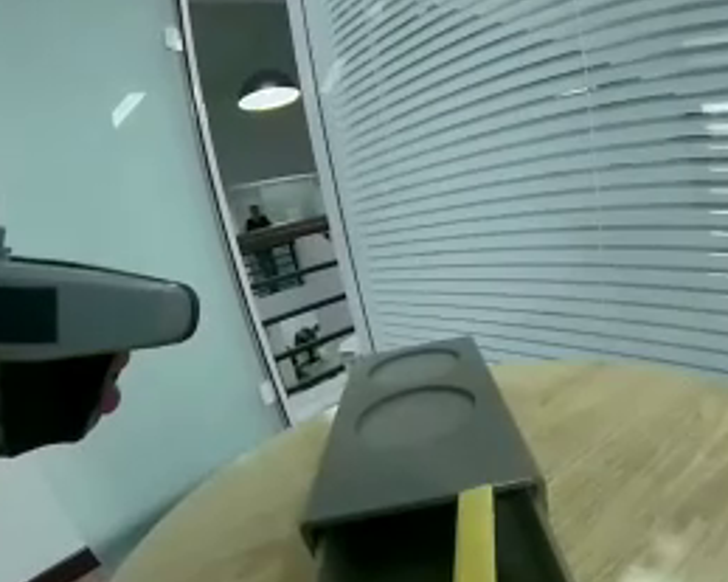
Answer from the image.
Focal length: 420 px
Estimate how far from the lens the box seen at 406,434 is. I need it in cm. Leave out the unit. 21.4
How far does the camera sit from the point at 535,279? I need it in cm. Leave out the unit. 57.2
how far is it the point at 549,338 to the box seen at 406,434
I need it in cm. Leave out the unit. 43.0
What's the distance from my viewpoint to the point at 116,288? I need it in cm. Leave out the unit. 15.3
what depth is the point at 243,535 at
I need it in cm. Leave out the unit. 29.3
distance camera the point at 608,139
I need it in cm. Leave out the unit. 44.6
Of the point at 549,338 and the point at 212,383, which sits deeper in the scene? point at 212,383
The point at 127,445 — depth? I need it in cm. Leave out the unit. 153.2
